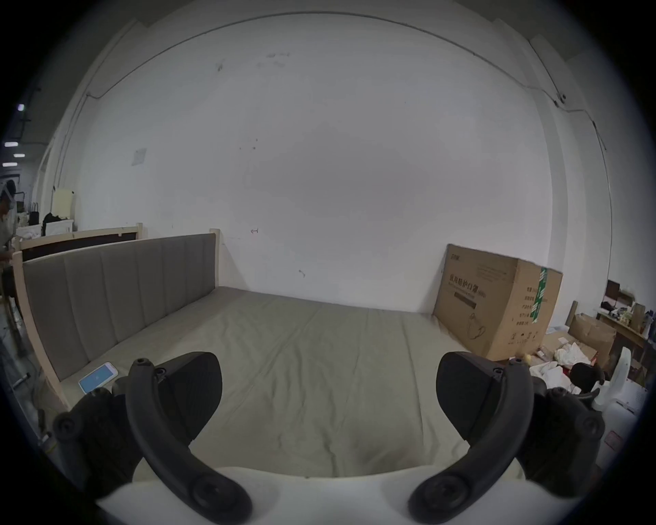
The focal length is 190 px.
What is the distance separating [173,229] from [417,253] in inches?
69.37

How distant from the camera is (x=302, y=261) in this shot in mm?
1189

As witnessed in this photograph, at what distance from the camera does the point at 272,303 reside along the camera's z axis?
3.525ft

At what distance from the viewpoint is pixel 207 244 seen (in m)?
1.029

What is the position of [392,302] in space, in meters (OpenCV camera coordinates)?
(0.420, 0.256, 1.222)

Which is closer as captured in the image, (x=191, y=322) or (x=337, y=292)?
(x=191, y=322)

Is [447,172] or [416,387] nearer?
[416,387]

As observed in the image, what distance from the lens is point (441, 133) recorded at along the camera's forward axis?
100.1 centimetres

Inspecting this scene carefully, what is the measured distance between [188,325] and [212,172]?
101.1 centimetres

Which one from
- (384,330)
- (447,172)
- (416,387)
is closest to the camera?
(416,387)

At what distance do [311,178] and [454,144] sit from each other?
104.9 centimetres

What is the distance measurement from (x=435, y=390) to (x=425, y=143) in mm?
1355

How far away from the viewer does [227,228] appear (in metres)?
1.163

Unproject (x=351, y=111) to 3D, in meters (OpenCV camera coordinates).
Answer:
(0.152, -0.981, 1.007)

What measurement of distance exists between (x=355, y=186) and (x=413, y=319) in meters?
0.883

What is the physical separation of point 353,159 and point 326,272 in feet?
2.360

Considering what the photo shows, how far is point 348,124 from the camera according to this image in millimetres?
1026

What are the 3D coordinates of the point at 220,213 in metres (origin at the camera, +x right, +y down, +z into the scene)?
(-0.715, -0.336, 1.145)

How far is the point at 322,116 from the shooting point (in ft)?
3.342

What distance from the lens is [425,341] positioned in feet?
2.705

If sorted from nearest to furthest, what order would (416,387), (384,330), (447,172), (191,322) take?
(416,387)
(191,322)
(384,330)
(447,172)

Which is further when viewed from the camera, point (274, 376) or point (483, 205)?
point (483, 205)

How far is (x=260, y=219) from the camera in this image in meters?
1.151
